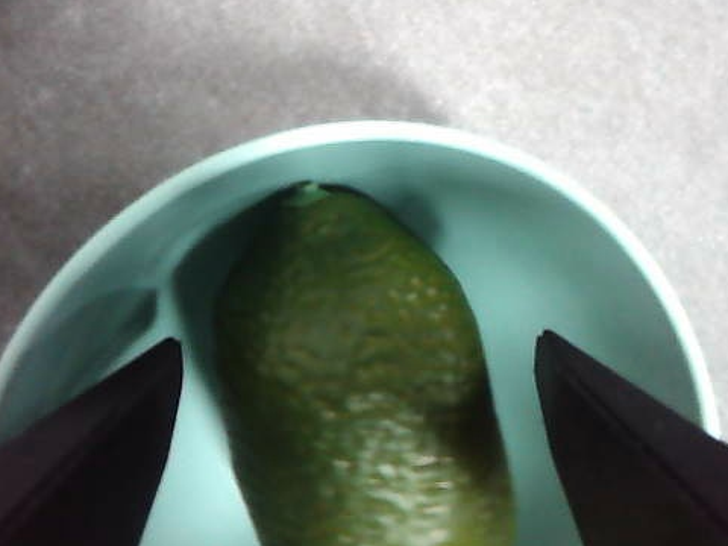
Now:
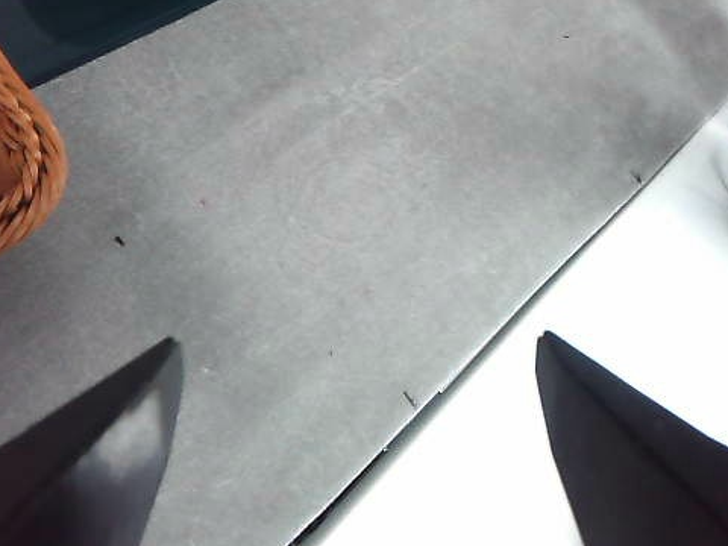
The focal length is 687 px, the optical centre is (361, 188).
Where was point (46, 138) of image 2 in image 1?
out of view
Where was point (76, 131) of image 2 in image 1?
out of view
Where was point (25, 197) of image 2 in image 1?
out of view
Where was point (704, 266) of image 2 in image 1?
out of view
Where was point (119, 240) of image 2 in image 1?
out of view
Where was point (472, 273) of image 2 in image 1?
out of view
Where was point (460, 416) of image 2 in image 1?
out of view
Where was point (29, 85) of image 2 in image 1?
out of view
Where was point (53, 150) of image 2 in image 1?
out of view
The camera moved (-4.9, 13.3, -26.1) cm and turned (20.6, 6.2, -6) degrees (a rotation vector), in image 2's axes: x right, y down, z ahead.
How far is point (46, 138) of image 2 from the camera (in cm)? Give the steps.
In image 1: out of view, so can't triangulate
Estimated depth ≈ 26.3 cm
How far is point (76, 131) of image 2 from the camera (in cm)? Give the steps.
In image 1: out of view, so can't triangulate
Estimated depth ≈ 32.9 cm
